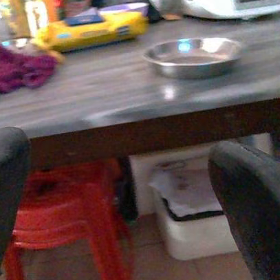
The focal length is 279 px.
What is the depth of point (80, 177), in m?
0.638
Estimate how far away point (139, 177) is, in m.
0.942
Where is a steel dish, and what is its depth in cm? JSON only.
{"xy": [193, 54], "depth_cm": 46.1}
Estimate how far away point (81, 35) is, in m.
0.606
